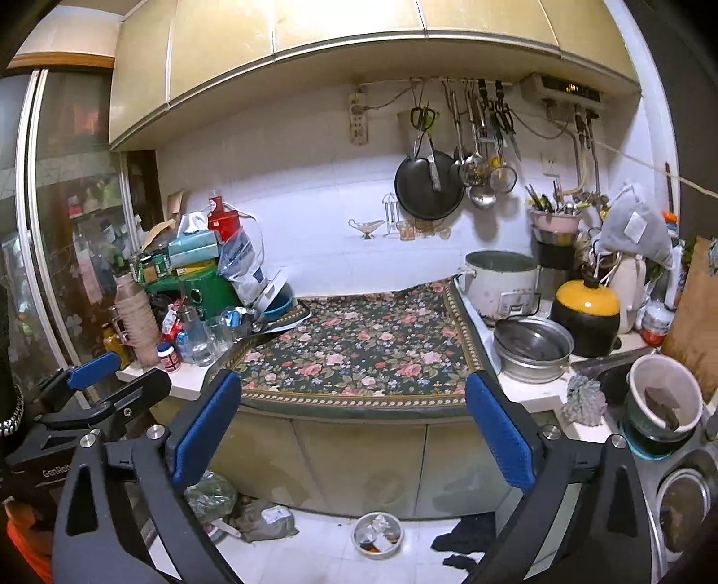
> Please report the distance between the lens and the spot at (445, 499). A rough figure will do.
That's 28 inches.
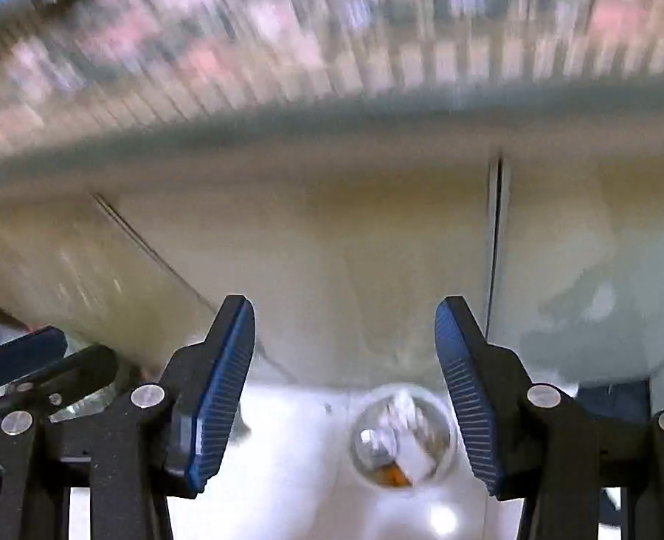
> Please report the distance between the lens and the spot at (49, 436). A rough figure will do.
That's 3 inches.
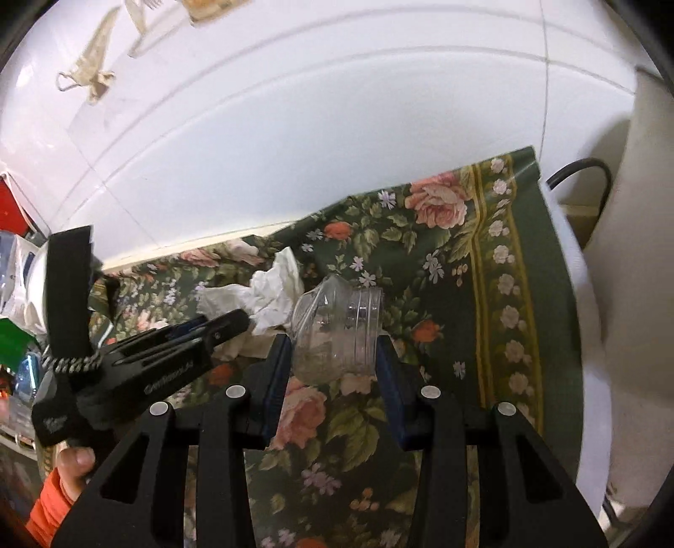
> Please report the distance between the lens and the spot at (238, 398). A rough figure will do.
That's 3 inches.
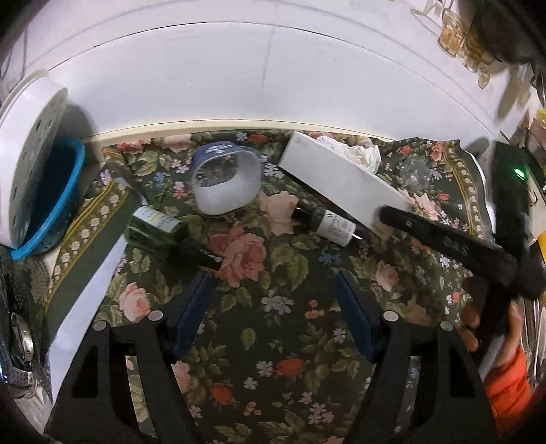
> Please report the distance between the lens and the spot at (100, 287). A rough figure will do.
That's 6 inches.
